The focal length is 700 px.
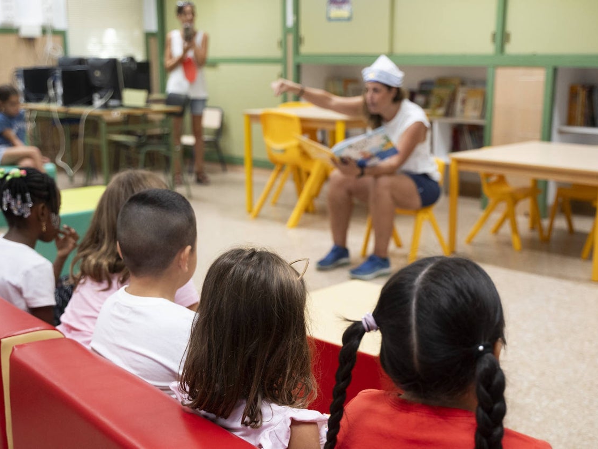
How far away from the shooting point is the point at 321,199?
6.03 metres

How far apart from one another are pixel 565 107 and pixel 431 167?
80.4 inches

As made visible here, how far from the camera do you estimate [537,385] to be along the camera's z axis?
8.31ft

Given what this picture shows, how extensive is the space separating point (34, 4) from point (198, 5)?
5.56ft

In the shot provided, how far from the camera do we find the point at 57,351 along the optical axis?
4.12 feet

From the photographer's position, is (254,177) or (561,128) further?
(254,177)

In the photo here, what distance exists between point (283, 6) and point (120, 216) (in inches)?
221

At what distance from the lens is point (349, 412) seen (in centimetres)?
106

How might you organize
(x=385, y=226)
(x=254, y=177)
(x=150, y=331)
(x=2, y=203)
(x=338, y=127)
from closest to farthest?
(x=150, y=331), (x=2, y=203), (x=385, y=226), (x=338, y=127), (x=254, y=177)

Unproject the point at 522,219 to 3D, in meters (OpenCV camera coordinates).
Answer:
(1.67, -0.03, 5.21)

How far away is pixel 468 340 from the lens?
0.94 metres

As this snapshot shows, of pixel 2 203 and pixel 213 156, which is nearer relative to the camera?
pixel 2 203

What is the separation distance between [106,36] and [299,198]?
3.50 meters

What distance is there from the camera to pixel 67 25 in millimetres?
7410

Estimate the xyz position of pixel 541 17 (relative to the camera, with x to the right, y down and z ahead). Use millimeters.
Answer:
(1747, -1486, 5010)

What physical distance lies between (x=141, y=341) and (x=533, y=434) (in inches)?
55.7

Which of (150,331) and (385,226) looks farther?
(385,226)

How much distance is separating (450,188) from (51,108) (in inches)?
151

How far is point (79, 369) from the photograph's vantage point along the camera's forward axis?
118 cm

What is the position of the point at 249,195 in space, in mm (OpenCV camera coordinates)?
(-388, -222, 5411)

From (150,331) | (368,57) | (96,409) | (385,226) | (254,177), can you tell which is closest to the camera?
(96,409)

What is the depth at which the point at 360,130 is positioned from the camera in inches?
266

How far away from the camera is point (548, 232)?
4585 millimetres
